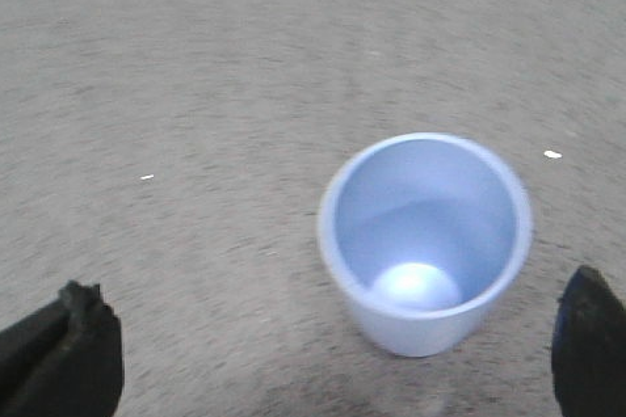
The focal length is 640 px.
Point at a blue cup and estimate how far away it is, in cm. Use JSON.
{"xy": [424, 217], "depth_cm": 31.1}
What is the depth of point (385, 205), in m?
0.30
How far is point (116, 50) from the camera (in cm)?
43.9
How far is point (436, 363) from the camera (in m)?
0.33
